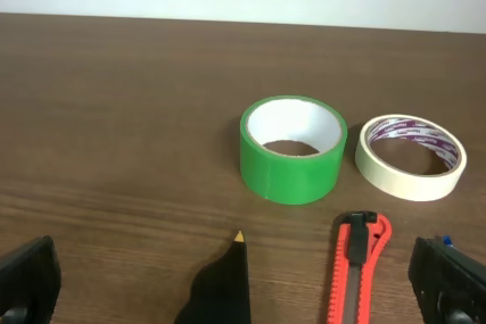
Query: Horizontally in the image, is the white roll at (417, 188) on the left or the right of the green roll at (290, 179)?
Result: Right
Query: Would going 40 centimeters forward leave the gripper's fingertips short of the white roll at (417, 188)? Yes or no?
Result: No
